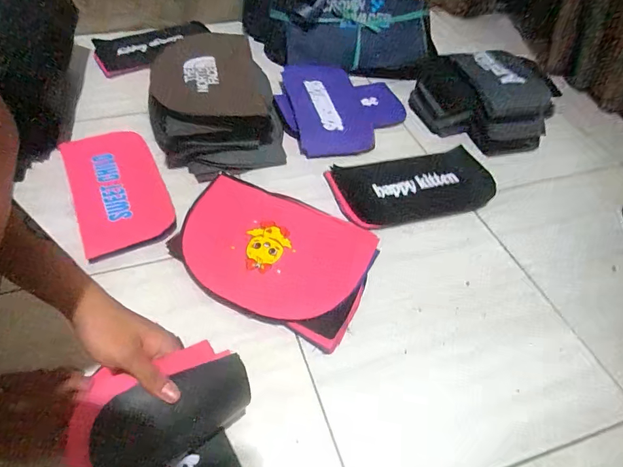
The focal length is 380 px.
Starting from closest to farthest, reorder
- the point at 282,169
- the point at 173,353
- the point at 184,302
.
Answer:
1. the point at 173,353
2. the point at 184,302
3. the point at 282,169

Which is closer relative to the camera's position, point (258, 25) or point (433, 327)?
point (433, 327)

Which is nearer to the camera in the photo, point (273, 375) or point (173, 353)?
point (173, 353)

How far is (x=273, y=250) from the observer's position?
22.95 inches

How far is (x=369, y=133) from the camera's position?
845 mm

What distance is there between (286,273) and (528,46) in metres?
1.23

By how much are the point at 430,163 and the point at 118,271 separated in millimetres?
608

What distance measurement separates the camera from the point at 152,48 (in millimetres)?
938

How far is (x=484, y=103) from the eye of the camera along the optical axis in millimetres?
890

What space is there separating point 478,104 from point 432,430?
0.69 meters

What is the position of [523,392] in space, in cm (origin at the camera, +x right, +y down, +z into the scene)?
(27.6, 21.0, 54.1)

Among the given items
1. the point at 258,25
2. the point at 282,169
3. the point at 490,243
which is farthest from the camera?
the point at 258,25

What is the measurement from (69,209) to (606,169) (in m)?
1.09

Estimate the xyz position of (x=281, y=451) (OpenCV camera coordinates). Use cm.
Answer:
(-3.6, 25.6, 45.1)

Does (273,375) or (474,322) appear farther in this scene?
(474,322)

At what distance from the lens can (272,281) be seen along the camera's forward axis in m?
0.55

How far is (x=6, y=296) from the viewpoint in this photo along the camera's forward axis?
1.684ft

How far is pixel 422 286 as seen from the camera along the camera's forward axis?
62.5 centimetres

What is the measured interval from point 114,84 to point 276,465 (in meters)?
0.87

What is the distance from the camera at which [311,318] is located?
0.54 meters

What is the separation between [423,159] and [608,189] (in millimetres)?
384

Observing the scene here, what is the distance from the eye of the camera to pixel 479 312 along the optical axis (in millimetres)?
610

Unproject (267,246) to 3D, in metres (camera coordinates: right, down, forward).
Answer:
(-0.070, 0.020, 0.589)
